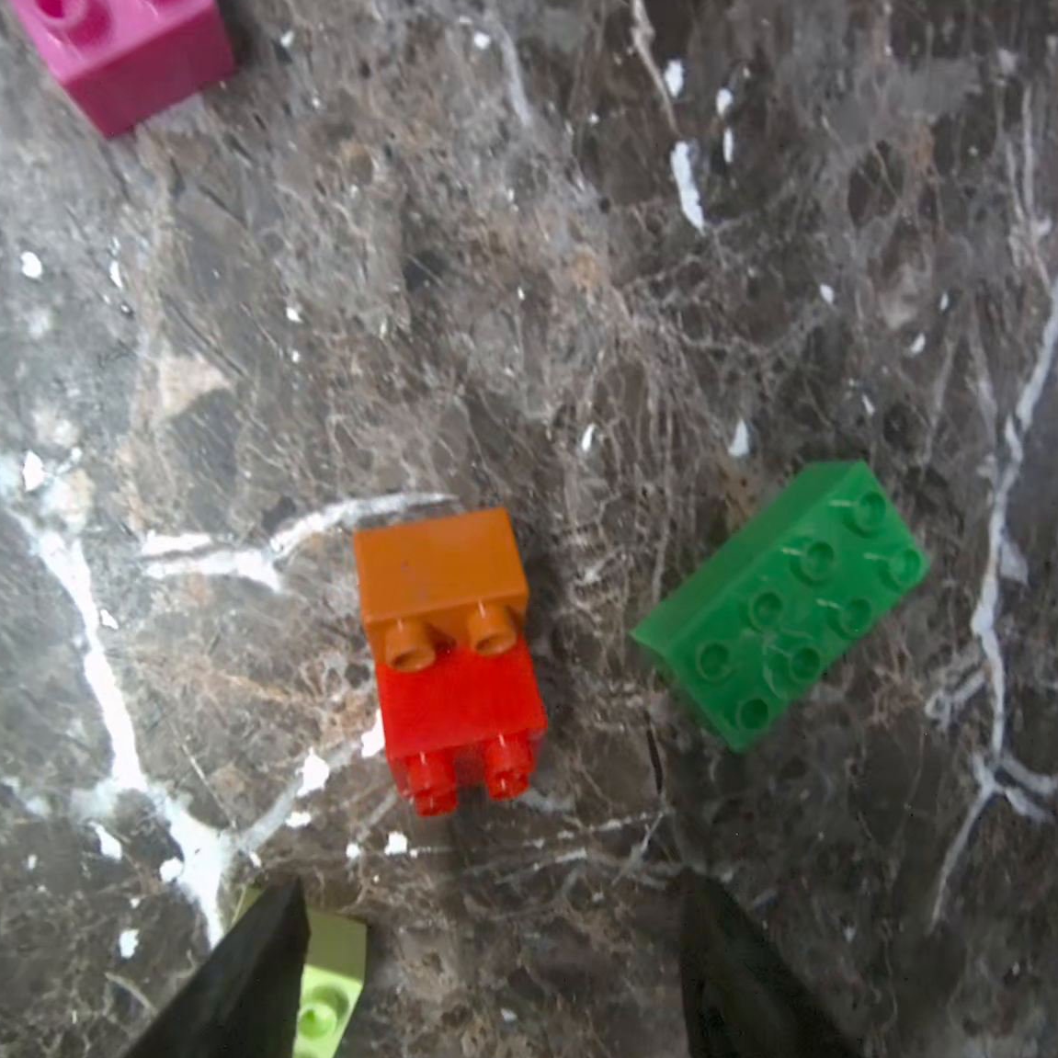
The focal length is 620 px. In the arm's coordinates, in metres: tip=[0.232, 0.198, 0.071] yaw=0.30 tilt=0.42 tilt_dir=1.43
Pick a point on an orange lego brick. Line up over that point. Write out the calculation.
Orange lego brick: at (443, 576)
Where the gripper would land: (455, 812)
Error right in the picture ≈ -0.004 m
Error up in the picture ≈ 0.046 m
Picture right, in the arm's axes = (cos(yaw), sin(yaw)) = (cos(0.30), sin(0.30)) = (0.955, 0.296)
Picture up, in the arm's axes = (-sin(yaw), cos(yaw)) = (-0.296, 0.955)
Move = error right * picture right + error up * picture up = -0.004 * (0.955, 0.296) + 0.046 * (-0.296, 0.955) = (-0.017, 0.043) m
Target = tip + move = (0.232, 0.198) + (-0.017, 0.043) = (0.215, 0.241) m
Distance to move = sqrt((-0.017)^2 + 0.043^2) = 0.046 m
Lined up before moving (within 0.02 m)? 0.046 >= 0.02, so no
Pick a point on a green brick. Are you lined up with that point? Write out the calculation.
Green brick: at (823, 561)
Where the gripper would land: (455, 812)
Error right in the picture ≈ 0.087 m
Error up in the picture ≈ 0.046 m
Picture right, in the arm's axes = (cos(yaw), sin(yaw)) = (cos(0.30), sin(0.30)) = (0.955, 0.296)
Picture up, in the arm's axes = (-sin(yaw), cos(yaw)) = (-0.296, 0.955)
Move = error right * picture right + error up * picture up = 0.087 * (0.955, 0.296) + 0.046 * (-0.296, 0.955) = (0.069, 0.070) m
Target = tip + move = (0.232, 0.198) + (0.069, 0.070) = (0.301, 0.268) m
Distance to move = sqrt(0.069^2 + 0.070^2) = 0.098 m
Lined up (within 0.02 m)? 0.098 >= 0.02, so no
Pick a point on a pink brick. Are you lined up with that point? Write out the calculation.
Pink brick: at (136, 51)
Where the gripper would land: (455, 812)
Error right in the picture ≈ -0.059 m
Error up in the picture ≈ 0.135 m
Picture right, in the arm's axes = (cos(yaw), sin(yaw)) = (cos(0.30), sin(0.30)) = (0.955, 0.296)
Picture up, in the arm's axes = (-sin(yaw), cos(yaw)) = (-0.296, 0.955)
Move = error right * picture right + error up * picture up = -0.059 * (0.955, 0.296) + 0.135 * (-0.296, 0.955) = (-0.096, 0.111) m
Target = tip + move = (0.232, 0.198) + (-0.096, 0.111) = (0.136, 0.309) m
Distance to move = sqrt((-0.096)^2 + 0.111^2) = 0.147 m
Lined up (within 0.02 m)? 0.147 >= 0.02, so no
